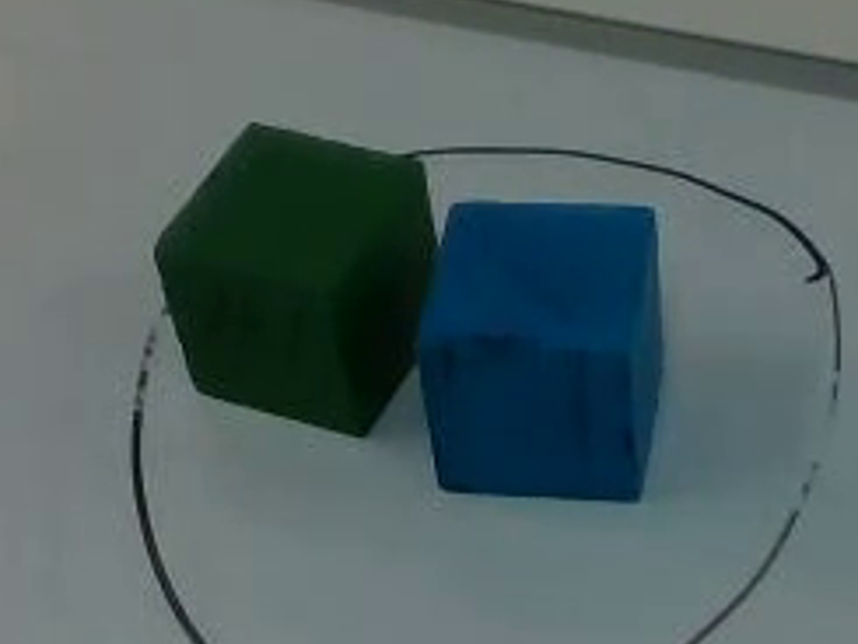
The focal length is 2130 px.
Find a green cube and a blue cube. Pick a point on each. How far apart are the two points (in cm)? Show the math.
Green cube: pixel (295, 257), depth ≈ 48.8 cm
Blue cube: pixel (537, 334), depth ≈ 46.2 cm
Offset in the image plane ≈ 5.9 cm
Depth offset = 48.8 − 46.2 = 2.6 cm
Total distance = √(offset in the image plane² + depth offset²) = √(5.9² + 2.6²) = 6.4 cm
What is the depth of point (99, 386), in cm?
53.6
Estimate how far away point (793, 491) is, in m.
0.496
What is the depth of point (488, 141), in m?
0.589
